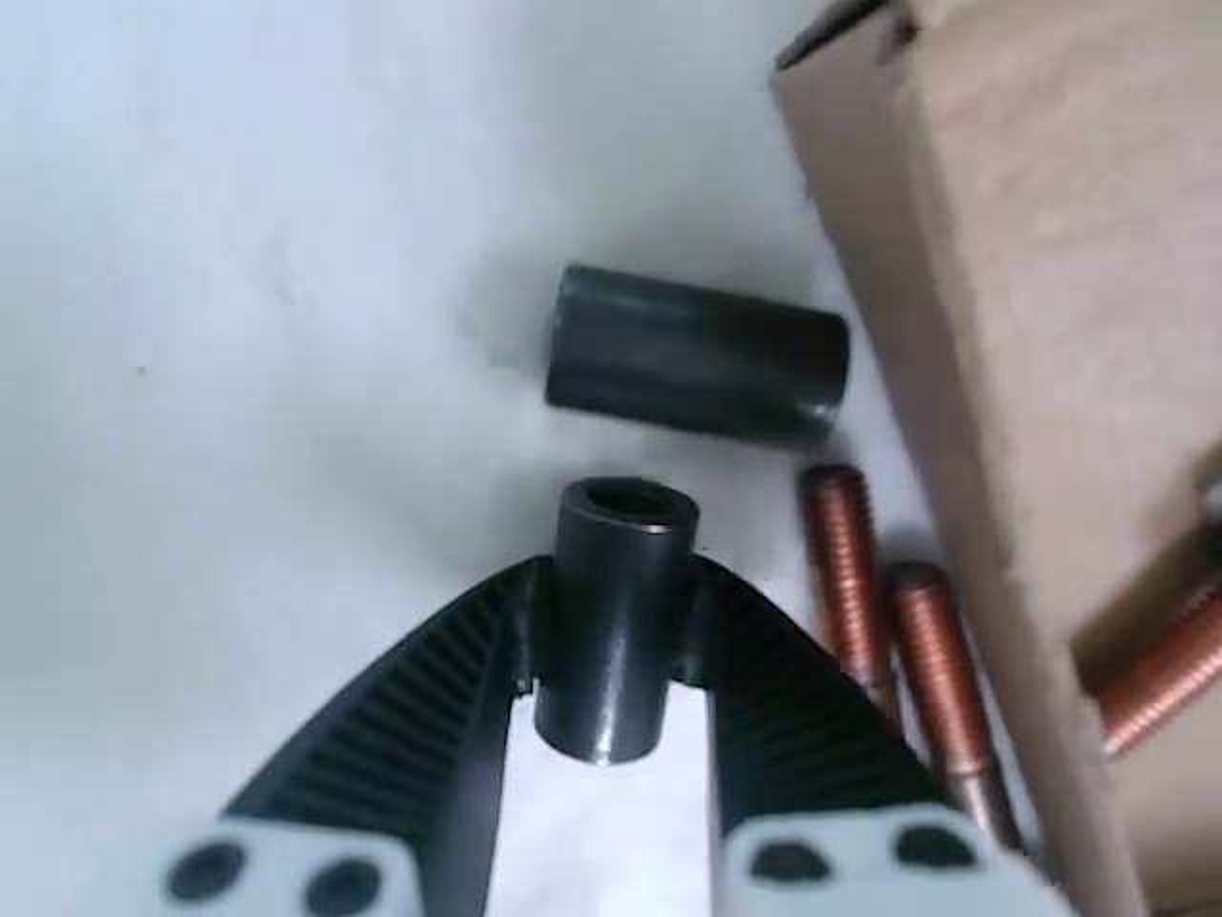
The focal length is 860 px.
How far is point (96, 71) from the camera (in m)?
0.12
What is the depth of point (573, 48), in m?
0.12
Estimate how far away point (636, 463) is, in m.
0.13
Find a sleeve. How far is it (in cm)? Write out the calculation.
Pixel: (615, 631)
Endpoints: (588, 760), (641, 479)
Span in the image = sqrt((641 - 588)^2 + (760 - 479)^2) = 286 px
True span ≈ 4.1 cm
Distance = focal length * true span / span in the image = 860 * 4.1 / 286 = 12.3 cm
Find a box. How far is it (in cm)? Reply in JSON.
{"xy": [1032, 287], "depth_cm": 12.9}
